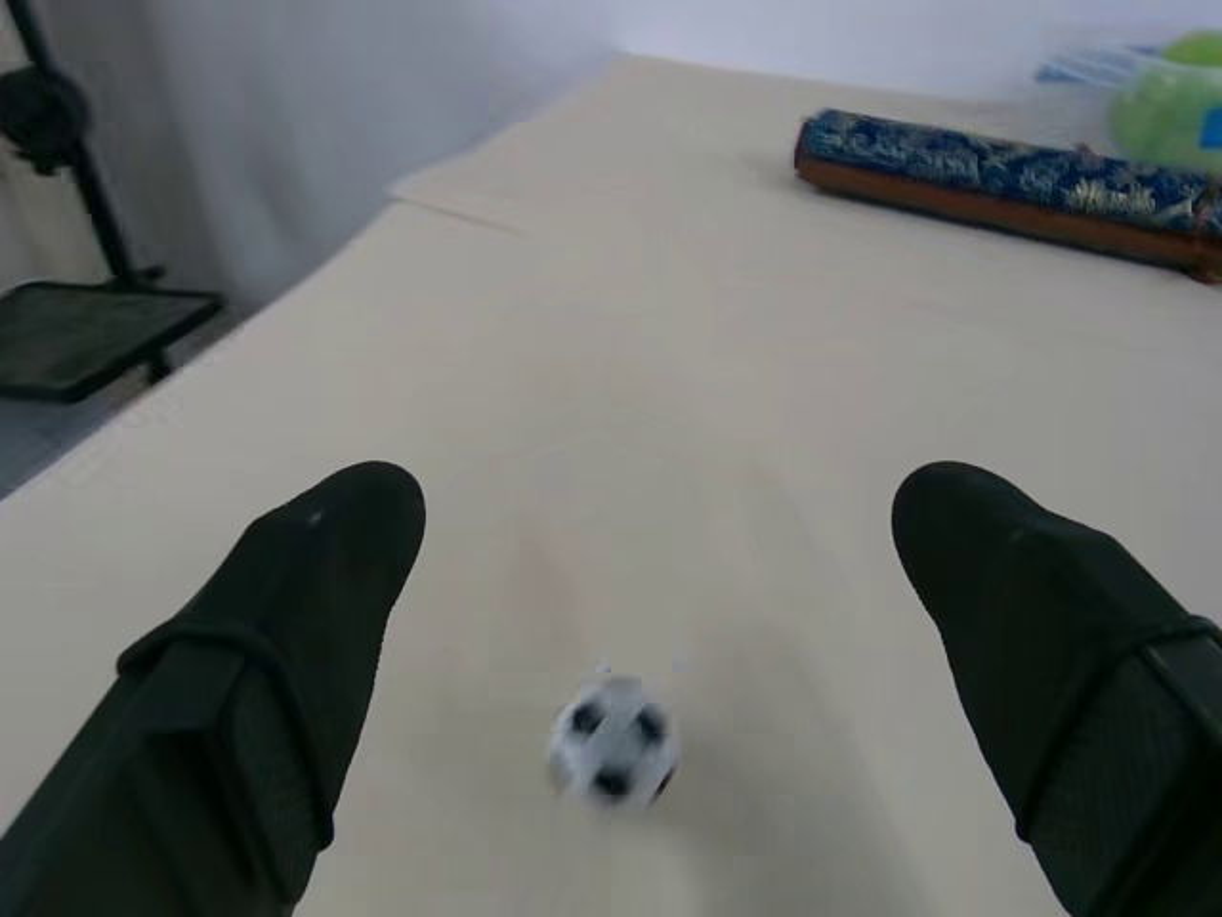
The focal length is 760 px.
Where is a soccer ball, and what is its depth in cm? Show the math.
Location: (611, 744)
Edge pixels: (590, 802), (642, 684)
Size in pixels = sqrt((642 - 590)^2 + (802 - 684)^2) = 129 px
Physical size ≈ 2.6 cm
Depth = focal length * physical size / size in pixels = 760 * 2.6 / 129 = 15.3 cm
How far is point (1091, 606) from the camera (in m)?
0.07
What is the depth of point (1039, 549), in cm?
7.5
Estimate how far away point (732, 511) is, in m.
0.20
